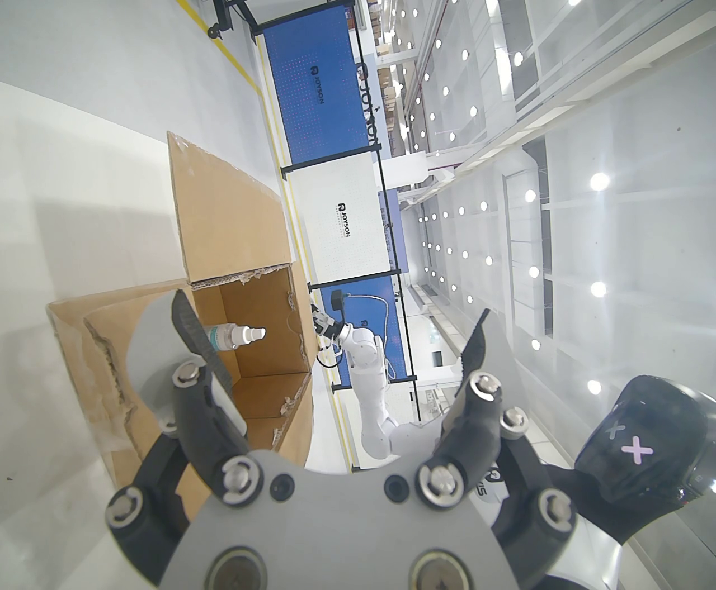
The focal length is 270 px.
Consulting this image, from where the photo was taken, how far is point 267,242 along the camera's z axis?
36.7 cm

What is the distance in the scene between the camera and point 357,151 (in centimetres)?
280.9

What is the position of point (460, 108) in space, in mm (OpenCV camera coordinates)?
(2522, -4085, 5498)

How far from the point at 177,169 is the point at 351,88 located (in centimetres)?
326.1

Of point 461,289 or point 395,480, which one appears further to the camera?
point 461,289

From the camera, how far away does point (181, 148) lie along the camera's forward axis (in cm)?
20.8

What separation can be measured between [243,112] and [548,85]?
433.6cm

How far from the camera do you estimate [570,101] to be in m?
3.295

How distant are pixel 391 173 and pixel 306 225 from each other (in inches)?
125.95

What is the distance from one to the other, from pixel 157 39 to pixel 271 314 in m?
1.841

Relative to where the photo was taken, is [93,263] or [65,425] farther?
[93,263]

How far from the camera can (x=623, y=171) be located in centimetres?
313.4

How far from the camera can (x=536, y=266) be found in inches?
188.10

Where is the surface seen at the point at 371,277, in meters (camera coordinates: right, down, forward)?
(0.339, -0.254, 3.158)

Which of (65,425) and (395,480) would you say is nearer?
(395,480)

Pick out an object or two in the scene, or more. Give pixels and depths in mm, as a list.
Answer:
- bottle (231, 334): 372 mm
- box (223, 223): 262 mm

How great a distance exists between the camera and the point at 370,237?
3013 millimetres

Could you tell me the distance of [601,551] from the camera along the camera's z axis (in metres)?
0.339
